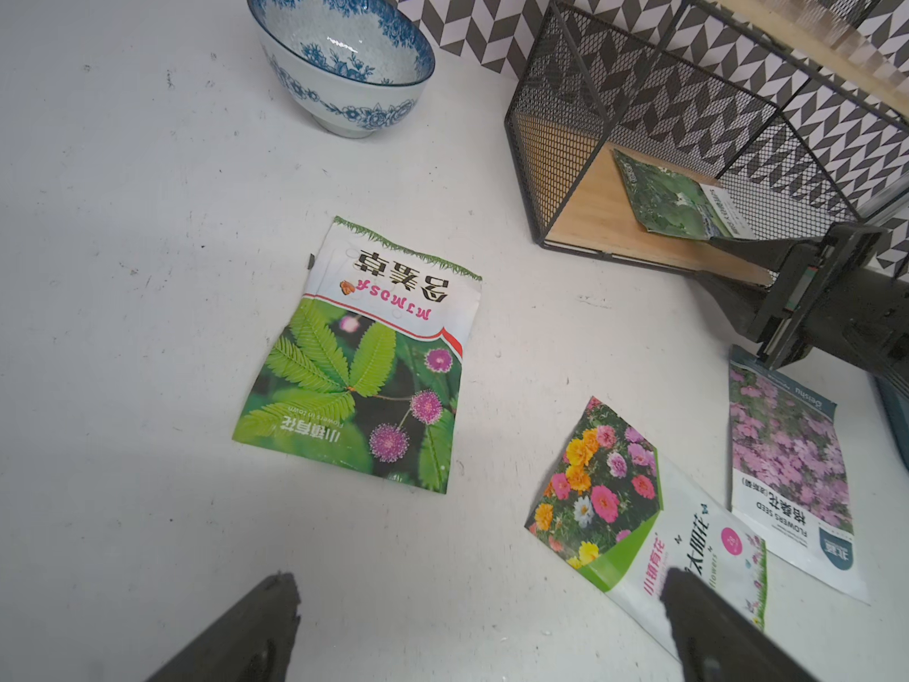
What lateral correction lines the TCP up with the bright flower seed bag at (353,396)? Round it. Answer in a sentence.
In the left-right direction, the bright flower seed bag at (353,396) is displaced from the claw by 5 centimetres to the left.
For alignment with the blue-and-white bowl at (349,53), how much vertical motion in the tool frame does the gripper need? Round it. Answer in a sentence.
The TCP, moving up or down in the tool frame to center on the blue-and-white bowl, needs to go 15 centimetres up.
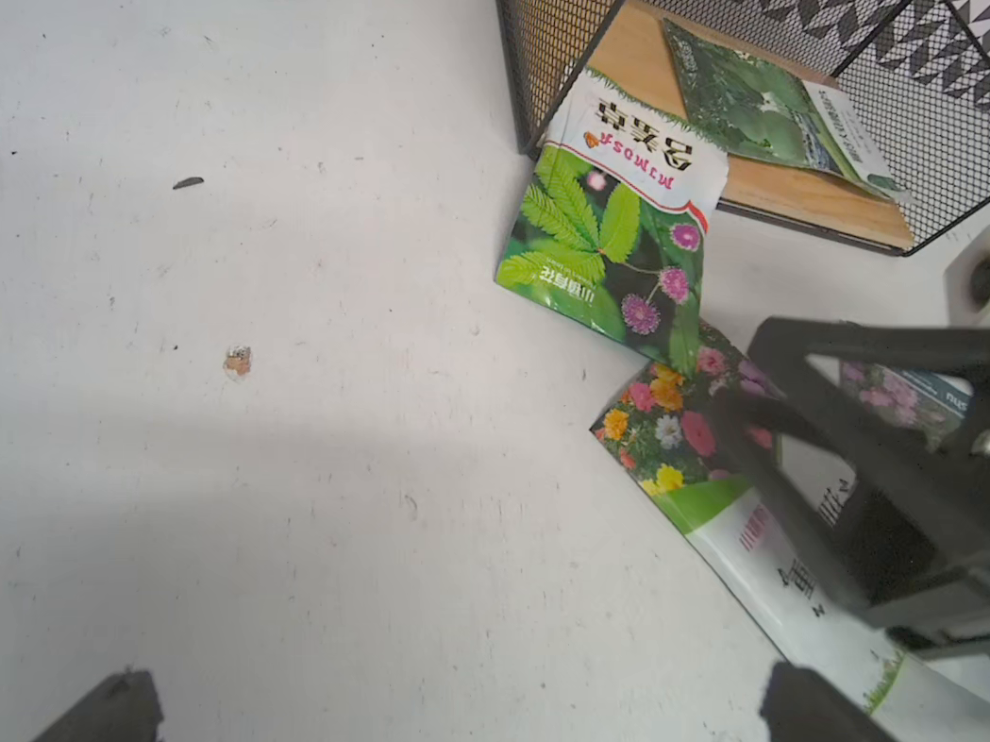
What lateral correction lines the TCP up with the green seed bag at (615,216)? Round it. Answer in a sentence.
In the left-right direction, the green seed bag is displaced from the claw by 10 centimetres to the right.
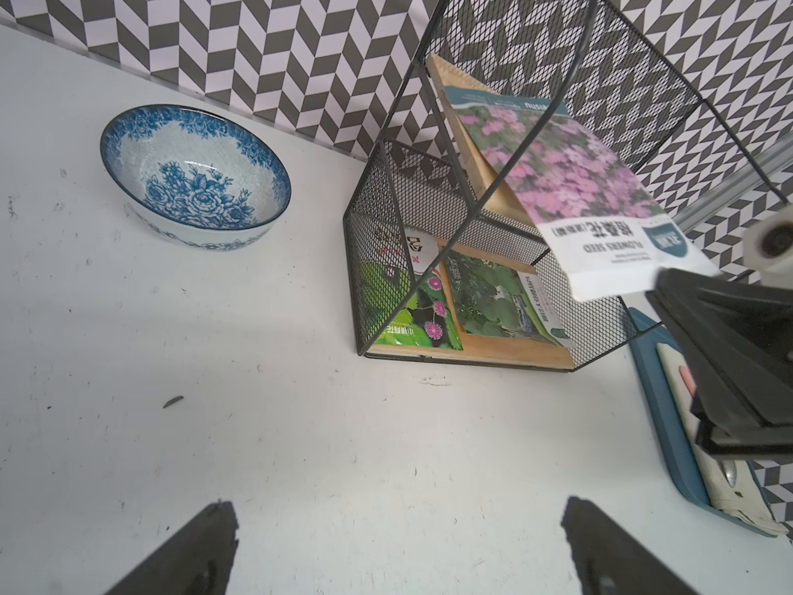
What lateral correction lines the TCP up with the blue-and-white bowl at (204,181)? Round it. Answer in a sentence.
In the left-right direction, the blue-and-white bowl is displaced from the claw by 14 centimetres to the left.
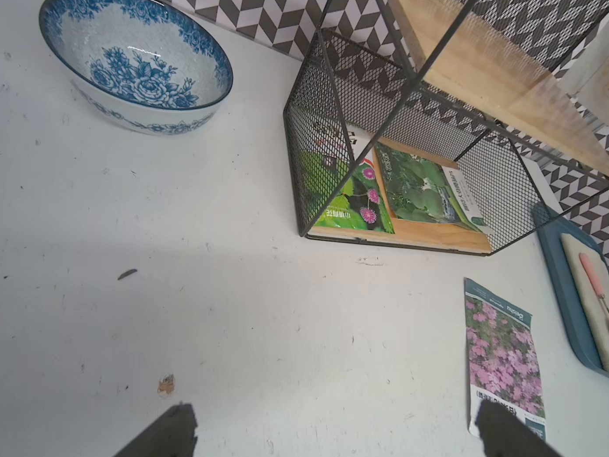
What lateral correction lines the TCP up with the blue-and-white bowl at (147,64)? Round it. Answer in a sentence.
In the left-right direction, the blue-and-white bowl is displaced from the claw by 15 centimetres to the left.
